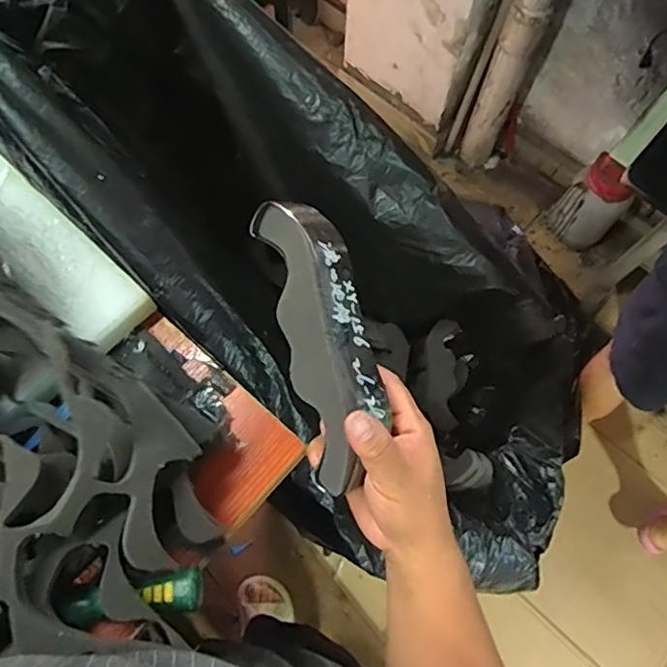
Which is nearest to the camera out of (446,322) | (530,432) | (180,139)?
(180,139)

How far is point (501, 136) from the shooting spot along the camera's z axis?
1848 millimetres

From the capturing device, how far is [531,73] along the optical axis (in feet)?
5.31

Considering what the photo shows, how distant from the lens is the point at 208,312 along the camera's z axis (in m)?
0.55

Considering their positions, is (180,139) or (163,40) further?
(180,139)

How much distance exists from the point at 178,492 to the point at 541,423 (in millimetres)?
653

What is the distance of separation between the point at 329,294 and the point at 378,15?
5.227 ft

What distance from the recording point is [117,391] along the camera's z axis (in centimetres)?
42.9

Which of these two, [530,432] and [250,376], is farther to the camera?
[530,432]

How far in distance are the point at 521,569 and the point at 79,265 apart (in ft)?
2.16

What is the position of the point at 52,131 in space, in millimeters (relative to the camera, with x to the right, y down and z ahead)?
(-245, -176, 478)

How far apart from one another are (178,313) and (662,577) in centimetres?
140.7

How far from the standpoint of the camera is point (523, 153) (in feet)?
6.13

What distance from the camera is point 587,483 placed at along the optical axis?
1495mm

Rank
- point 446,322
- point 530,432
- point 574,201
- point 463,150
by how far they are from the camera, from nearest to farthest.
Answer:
point 530,432, point 446,322, point 574,201, point 463,150

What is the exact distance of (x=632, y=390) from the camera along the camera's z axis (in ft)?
3.48

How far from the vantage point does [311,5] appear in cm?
204.9

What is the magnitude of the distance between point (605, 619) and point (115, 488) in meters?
1.35

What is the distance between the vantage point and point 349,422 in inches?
12.83

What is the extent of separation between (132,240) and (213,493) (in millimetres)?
244

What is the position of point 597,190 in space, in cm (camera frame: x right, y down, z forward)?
(76.4, -41.4, 156.4)

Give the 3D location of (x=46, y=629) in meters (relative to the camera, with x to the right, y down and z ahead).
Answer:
(-0.192, 0.198, 0.369)

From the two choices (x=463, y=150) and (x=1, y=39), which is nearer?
(x=1, y=39)
